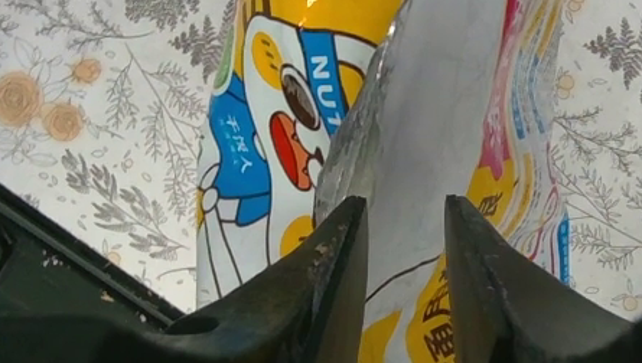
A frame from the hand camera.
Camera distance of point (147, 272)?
452 mm
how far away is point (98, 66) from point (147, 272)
149 mm
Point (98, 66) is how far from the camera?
461 mm
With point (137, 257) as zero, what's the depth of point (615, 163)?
-66 mm
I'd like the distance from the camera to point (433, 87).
158 mm
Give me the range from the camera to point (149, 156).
452 mm
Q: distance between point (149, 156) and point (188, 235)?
62 mm
